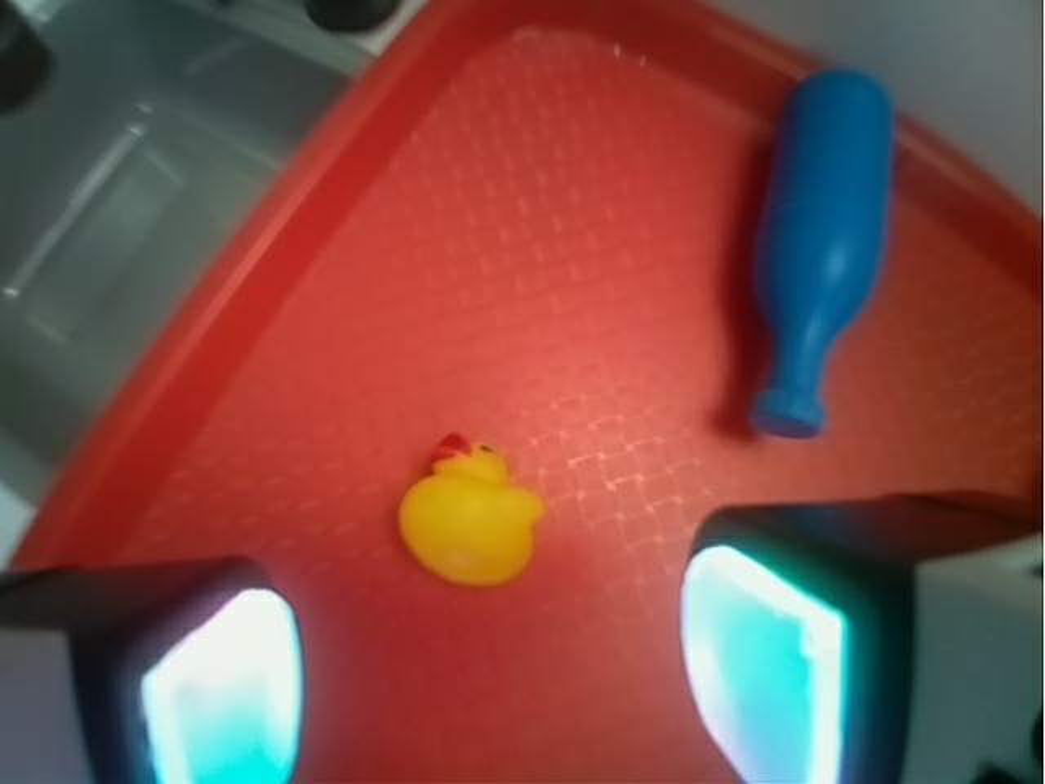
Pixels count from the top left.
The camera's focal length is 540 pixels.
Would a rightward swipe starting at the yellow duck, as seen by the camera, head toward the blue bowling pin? yes
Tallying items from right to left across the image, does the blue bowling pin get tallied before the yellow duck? yes
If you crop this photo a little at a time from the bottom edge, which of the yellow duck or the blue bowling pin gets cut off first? the yellow duck
